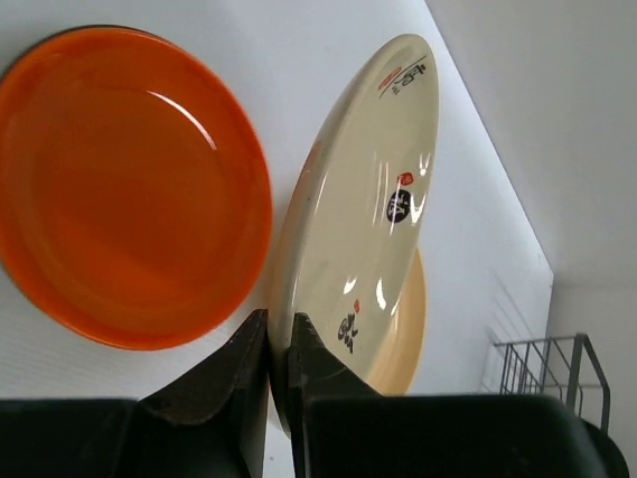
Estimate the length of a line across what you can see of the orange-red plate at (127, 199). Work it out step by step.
Real span ≈ 14.7 cm
Edge pixels: (58, 34), (189, 340)
Apparent span = √((189 - 58)² + (340 - 34)²) = 333 px
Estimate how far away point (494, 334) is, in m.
0.628
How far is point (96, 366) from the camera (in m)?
0.218
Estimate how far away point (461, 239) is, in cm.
53.9
